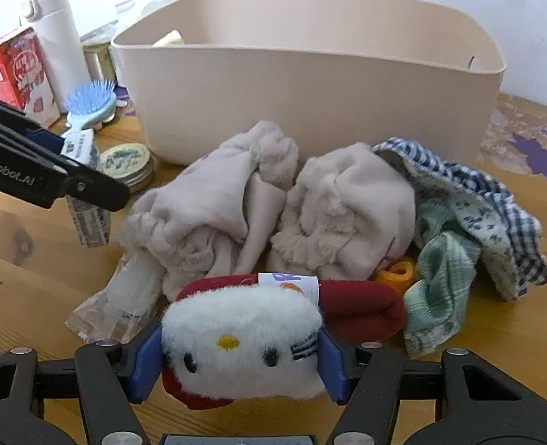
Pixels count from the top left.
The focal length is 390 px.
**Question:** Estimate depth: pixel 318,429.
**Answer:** Roughly 0.18 m

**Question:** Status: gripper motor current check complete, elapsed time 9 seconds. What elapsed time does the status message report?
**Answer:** The elapsed time is 9 seconds.

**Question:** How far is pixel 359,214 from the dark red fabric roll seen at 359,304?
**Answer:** Roughly 0.06 m

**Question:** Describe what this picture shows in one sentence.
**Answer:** A black gripper is close to a white-faced plush toy and dark red fabric on a wooden table, with crumpled cloths and a large beige bin behind them.

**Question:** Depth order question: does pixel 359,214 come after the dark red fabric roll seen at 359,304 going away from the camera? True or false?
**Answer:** True

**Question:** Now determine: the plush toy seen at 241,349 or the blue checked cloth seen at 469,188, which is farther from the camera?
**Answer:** The blue checked cloth

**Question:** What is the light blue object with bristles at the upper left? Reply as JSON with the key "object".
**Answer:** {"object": "brush"}

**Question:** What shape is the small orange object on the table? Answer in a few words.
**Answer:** A round ring.

